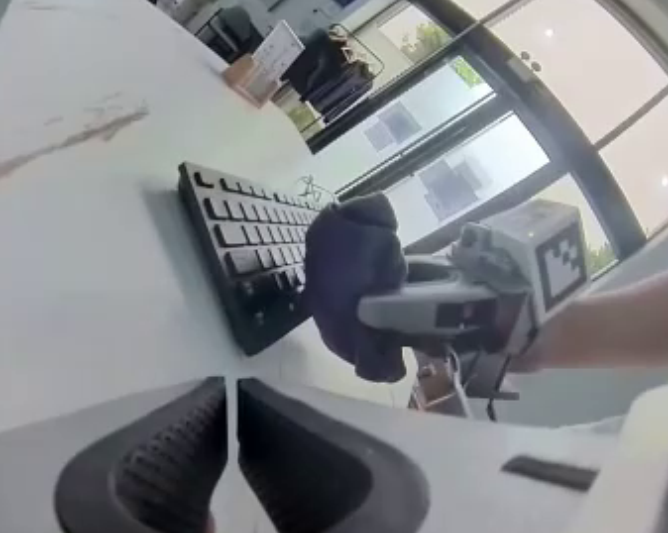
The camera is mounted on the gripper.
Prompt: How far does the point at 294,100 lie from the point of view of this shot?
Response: 3393 mm

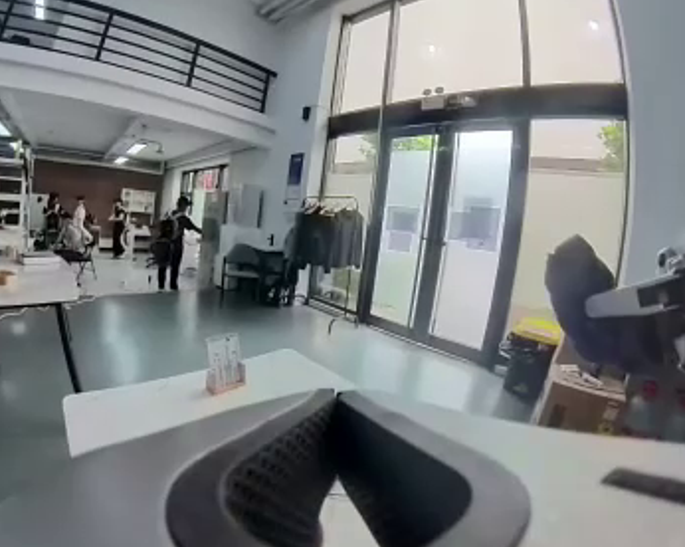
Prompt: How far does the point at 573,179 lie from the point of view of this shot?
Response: 2295 mm

